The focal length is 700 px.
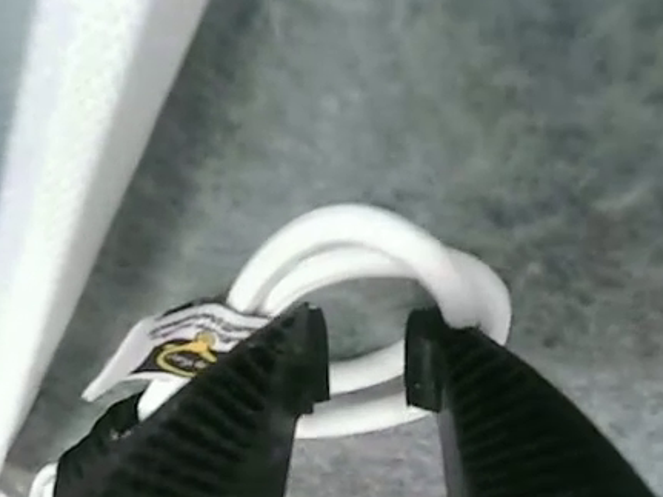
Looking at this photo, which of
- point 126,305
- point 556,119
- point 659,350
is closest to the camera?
point 556,119

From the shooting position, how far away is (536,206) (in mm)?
89

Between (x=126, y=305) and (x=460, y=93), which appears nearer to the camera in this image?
(x=460, y=93)

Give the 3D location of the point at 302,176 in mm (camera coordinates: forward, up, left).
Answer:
(97, 10, 4)

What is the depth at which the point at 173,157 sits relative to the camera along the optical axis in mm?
101

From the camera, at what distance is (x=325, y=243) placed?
0.105 m

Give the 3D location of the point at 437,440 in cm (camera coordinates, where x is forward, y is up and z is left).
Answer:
(14.1, -3.9, -2.1)

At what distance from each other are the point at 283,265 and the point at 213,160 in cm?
2.2

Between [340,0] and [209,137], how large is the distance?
2.9 centimetres

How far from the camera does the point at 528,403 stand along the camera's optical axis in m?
0.096

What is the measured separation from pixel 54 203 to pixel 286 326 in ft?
0.138

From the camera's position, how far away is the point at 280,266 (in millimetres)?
112

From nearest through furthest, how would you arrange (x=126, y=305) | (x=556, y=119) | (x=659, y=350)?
(x=556, y=119), (x=659, y=350), (x=126, y=305)

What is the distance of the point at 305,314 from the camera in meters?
0.118

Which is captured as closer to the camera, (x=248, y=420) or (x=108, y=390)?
(x=248, y=420)

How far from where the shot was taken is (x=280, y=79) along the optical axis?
0.086 metres

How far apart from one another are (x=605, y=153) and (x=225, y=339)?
0.251 ft

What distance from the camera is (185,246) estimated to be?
4.54 inches

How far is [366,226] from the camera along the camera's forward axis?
0.326 feet

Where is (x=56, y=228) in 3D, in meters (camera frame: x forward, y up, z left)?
(0.094, 0.003, 0.035)

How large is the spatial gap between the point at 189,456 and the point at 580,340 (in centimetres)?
6.0

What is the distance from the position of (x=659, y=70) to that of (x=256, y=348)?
0.069 meters
